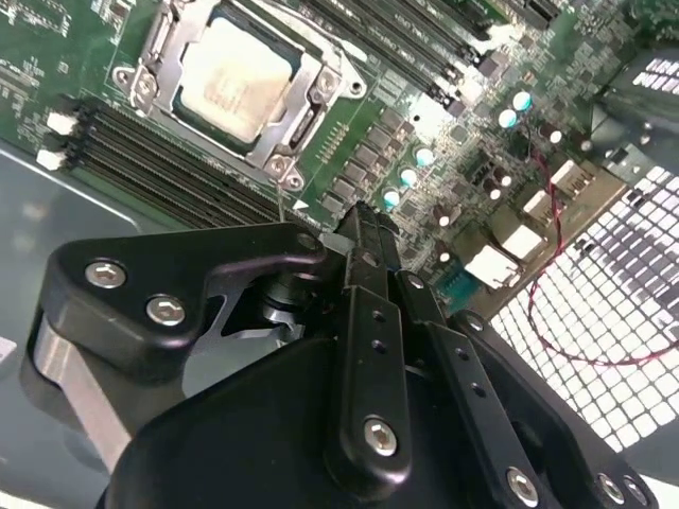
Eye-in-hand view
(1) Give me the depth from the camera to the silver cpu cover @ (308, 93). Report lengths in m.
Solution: approximately 0.193m
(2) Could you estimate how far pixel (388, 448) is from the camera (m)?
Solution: approximately 0.062m
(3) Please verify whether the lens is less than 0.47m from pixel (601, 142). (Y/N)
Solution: Y
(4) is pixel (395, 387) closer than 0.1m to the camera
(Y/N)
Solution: Y
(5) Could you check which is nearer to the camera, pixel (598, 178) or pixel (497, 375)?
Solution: pixel (497, 375)
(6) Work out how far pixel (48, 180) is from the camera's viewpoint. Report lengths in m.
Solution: approximately 0.211m
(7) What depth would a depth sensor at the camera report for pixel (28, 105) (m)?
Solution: approximately 0.203m
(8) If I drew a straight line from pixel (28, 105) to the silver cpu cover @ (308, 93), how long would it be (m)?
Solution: approximately 0.138m
